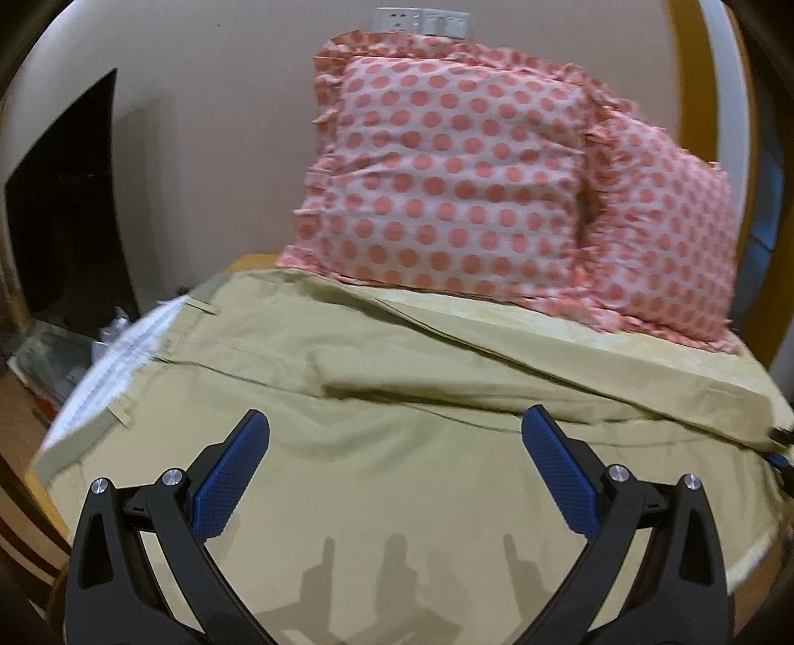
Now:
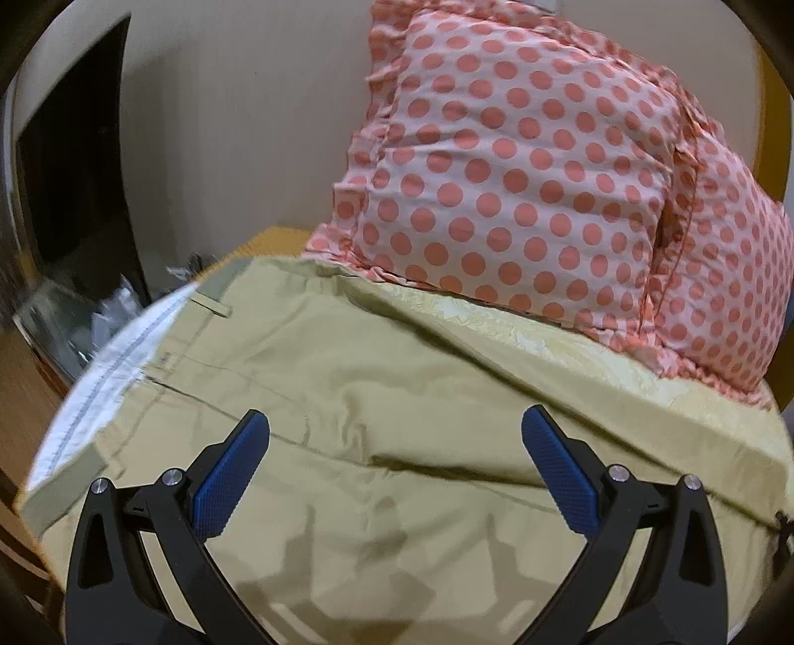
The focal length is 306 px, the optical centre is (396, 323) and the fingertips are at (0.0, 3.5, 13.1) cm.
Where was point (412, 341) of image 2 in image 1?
[361, 317]
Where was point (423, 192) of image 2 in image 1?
[362, 207]
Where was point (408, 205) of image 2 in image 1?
[351, 218]
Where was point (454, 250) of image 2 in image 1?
[392, 248]
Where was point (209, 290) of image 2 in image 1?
[200, 296]
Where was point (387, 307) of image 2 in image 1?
[339, 296]
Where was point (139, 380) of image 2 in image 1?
[146, 364]
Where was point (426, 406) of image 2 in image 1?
[377, 360]
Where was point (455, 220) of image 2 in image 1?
[389, 224]
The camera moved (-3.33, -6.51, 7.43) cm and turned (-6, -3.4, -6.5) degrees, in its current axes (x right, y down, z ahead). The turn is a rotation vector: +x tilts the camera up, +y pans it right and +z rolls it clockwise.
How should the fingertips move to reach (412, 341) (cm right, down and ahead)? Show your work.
Match in image 1: (361, 317)
Lens distortion: small
Without the rotation = (361, 317) rotated by (6, 3.4, 6.5) degrees = (382, 282)
Shift in y = 282 - 341 = -59 px
Pixels from centre = 282 - 323 = -41 px
Depth = (focal length * move down - pixels from centre * move ahead) / shift = (306 * (-6.51) - (-41) * 7.43) / (-59) = (-1992.06 - (-304.63)) / (-59) = -1687.43 / (-59) = 28.6 cm
Right of the camera = (x - centre x) * depth / focal length = (412 - 396) * 28.6 / 306 = 1.5 cm
Down from the camera = (y - centre y) * depth / focal length = (341 - 323) * 28.6 / 306 = 1.7 cm
Offset = (right, down, depth) - fingertips = (1.5, 1.7, 28.6) - (0.0, 3.5, 13.1) = (1.5, -1.8, 15.5) cm
Between the fingers? no
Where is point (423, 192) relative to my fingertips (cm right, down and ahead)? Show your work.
Match in image 1: (362, 207)
Lens distortion: too large to triangulate
Depth ~ 32.3 cm
Right of the camera ~ 3.1 cm
Down from the camera ~ -14.9 cm
Offset = (right, down, depth) - fingertips = (3.1, -14.9, 32.3) - (0.0, 3.5, 13.1) = (3.1, -18.4, 19.2) cm
Between the fingers? no
